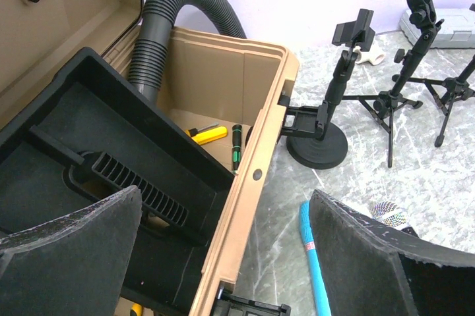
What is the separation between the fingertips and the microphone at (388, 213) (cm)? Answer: 33.4 centimeters.
